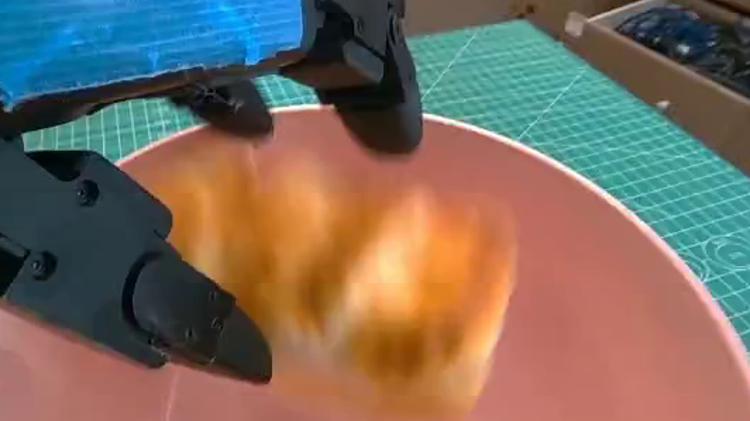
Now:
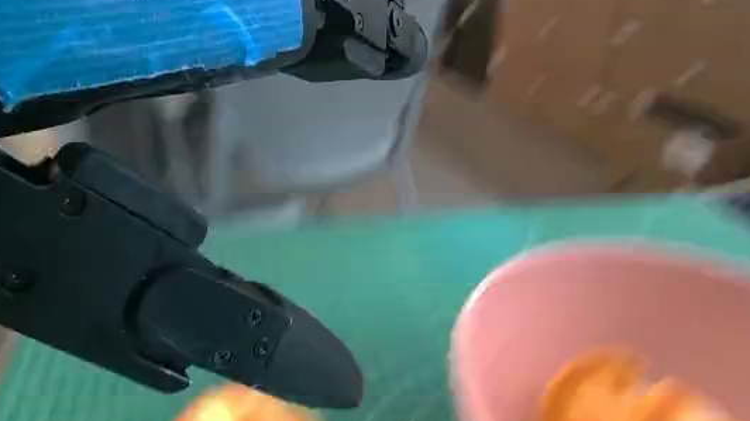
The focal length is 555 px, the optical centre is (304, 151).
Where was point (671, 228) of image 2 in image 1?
[477, 58]
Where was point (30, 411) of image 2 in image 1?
out of view
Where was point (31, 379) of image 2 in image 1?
out of view
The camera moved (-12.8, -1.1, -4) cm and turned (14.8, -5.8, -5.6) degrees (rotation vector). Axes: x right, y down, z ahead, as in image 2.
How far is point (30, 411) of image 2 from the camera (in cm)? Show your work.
Match in image 1: out of view, so can't triangulate
Depth ≈ 27.7 cm
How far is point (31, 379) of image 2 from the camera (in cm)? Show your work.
Match in image 1: out of view, so can't triangulate
Depth ≈ 29.4 cm
